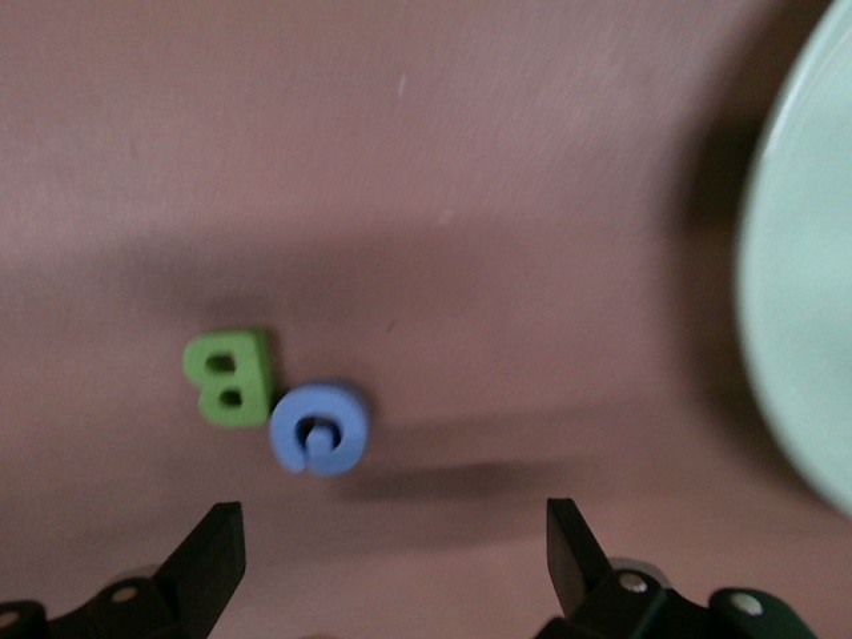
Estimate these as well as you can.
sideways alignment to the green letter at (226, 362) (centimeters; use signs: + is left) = 5.5
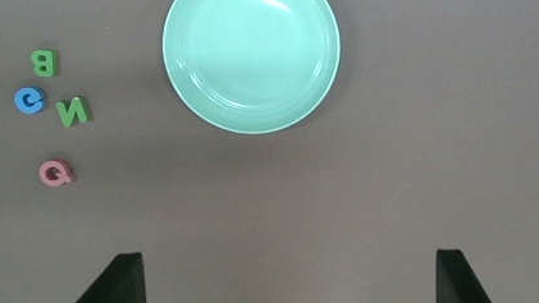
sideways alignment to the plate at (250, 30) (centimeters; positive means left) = 6.9
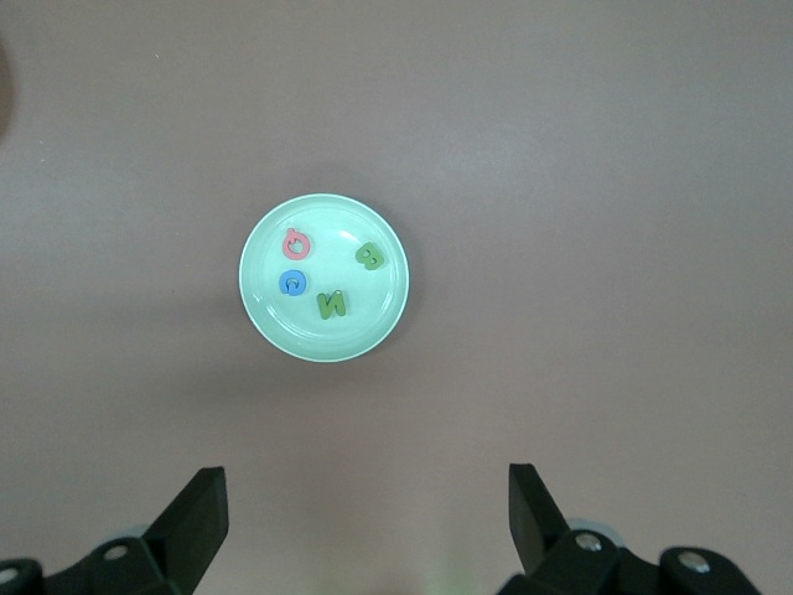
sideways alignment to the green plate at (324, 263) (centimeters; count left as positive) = 7.6
